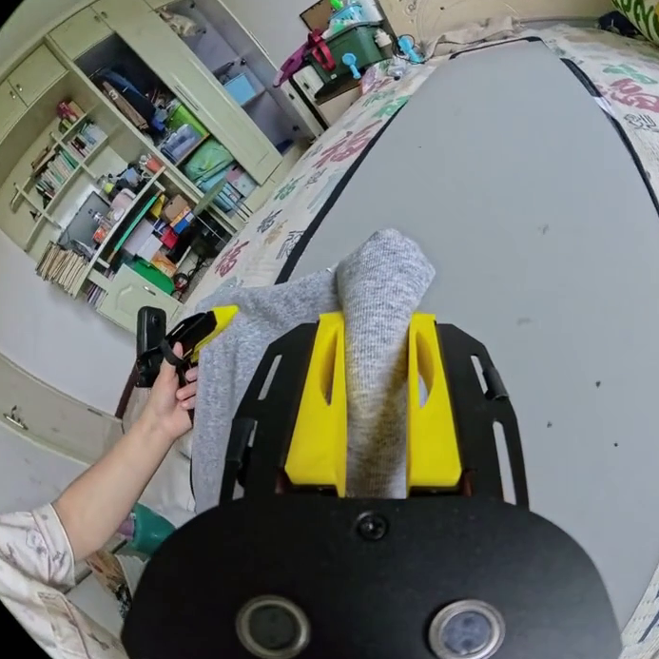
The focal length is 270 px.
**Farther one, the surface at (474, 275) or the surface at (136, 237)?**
surface at (136, 237)

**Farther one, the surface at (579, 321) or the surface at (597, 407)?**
surface at (579, 321)

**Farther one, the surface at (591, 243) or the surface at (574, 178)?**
surface at (574, 178)

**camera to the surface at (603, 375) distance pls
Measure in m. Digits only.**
0.166

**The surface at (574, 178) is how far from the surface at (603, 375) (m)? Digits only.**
0.328

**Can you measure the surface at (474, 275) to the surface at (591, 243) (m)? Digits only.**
0.162

